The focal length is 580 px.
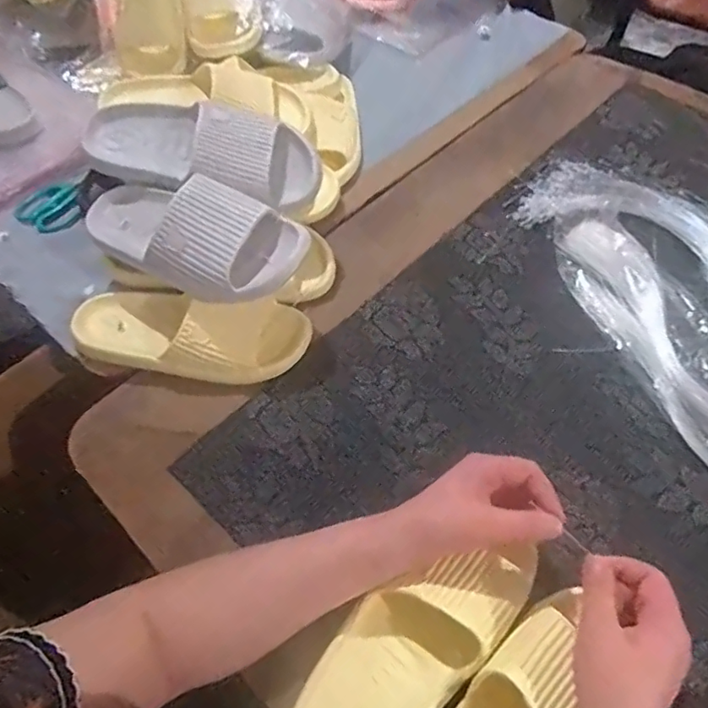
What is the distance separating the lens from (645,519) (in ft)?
1.695

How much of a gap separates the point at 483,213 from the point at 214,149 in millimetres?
335

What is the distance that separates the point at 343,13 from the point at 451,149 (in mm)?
346

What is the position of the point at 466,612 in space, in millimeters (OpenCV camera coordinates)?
(80, 185, 414)

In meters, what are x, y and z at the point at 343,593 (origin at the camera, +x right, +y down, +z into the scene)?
(-0.008, 0.183, 0.443)

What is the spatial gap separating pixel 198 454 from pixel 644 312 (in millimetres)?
490

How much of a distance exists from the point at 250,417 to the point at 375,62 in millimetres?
691

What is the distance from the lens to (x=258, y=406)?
1.935ft

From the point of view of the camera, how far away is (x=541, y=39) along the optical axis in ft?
3.401

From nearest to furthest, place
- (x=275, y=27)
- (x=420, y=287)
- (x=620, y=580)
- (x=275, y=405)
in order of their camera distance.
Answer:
(x=620, y=580), (x=275, y=405), (x=420, y=287), (x=275, y=27)

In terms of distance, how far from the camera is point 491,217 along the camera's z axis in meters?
0.725

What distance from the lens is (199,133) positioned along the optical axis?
0.590 meters

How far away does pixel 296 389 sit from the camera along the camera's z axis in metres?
0.600

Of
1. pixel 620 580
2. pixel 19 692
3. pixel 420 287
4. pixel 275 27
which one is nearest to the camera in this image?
pixel 19 692

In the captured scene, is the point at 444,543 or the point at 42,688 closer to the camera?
the point at 42,688

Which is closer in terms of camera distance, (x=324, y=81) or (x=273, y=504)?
(x=273, y=504)

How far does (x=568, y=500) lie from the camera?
52.6cm

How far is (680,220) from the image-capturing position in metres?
0.693

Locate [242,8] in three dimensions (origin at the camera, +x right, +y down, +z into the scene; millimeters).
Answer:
(-151, -469, 788)

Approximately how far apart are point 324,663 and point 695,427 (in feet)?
1.318

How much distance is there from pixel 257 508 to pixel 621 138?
2.293 feet

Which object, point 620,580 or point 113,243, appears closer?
point 620,580

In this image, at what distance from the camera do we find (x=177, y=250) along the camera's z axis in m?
0.546
